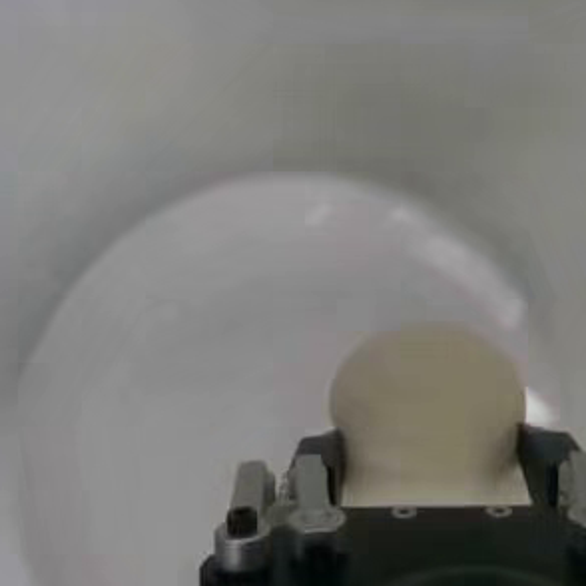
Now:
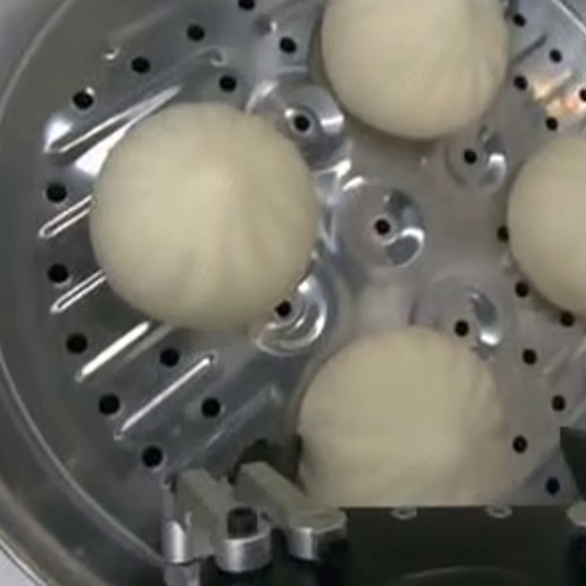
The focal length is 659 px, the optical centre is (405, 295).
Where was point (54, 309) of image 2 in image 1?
out of view
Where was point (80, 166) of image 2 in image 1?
out of view
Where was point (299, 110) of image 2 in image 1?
out of view
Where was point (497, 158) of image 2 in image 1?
out of view
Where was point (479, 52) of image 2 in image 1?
out of view
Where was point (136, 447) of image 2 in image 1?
out of view
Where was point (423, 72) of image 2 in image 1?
out of view
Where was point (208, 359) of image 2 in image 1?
out of view
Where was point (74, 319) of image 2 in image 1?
out of view
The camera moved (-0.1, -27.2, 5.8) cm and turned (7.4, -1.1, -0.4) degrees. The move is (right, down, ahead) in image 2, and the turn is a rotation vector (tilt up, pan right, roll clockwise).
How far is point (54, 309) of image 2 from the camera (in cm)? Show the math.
Match in image 1: out of view, so can't triangulate
Estimated depth ~ 22.0 cm
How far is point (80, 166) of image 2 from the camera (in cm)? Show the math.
Match in image 1: out of view, so can't triangulate
Estimated depth ~ 23.2 cm
